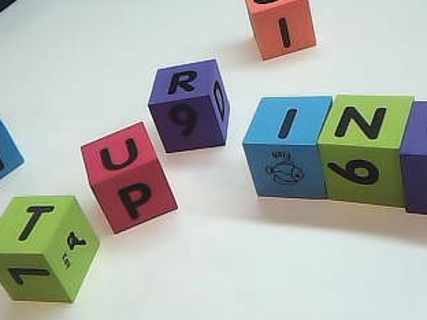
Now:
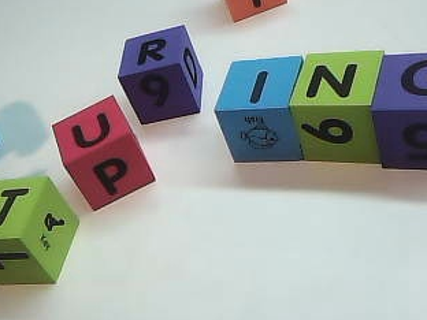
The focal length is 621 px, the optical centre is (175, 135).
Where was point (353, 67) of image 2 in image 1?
[382, 111]
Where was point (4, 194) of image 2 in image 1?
[30, 210]
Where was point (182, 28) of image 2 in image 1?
[214, 61]
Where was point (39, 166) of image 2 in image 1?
[63, 185]
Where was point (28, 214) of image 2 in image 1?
[51, 231]
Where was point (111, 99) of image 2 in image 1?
[140, 125]
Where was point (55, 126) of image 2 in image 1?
[84, 147]
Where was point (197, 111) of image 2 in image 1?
[223, 143]
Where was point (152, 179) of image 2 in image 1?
[175, 207]
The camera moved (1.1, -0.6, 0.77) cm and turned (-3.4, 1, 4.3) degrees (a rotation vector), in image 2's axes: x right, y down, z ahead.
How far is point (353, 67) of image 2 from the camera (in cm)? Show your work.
In image 1: (382, 111)
Lens distortion: small
Corrected for the turn = (382, 111) rotated by (3.4, -1, -4.3) degrees = (367, 59)
Disparity in x = 367 - 353 = 14 px
Pixels from centre = 367 - 175 = 192 px
Depth = (focal length · move right - pixels from centre · move ahead) / disparity = (621 · 1.1 - 192 · 0.77) / 14 = (683.1 - 147.84) / 14 = 535.26 / 14 = 38.2 cm
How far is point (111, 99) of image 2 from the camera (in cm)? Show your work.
In image 1: (140, 125)
Lens distortion: small
Corrected for the turn = (140, 125) rotated by (3.4, -1, -4.3) degrees = (127, 91)
Disparity in x = 127 - 111 = 16 px
Pixels from centre = 127 - 175 = -48 px
Depth = (focal length · move right - pixels from centre · move ahead) / disparity = (621 · 1.1 - (-48) · 0.77) / 16 = (683.1 - (-36.96)) / 16 = 720.06 / 16 = 45.0 cm
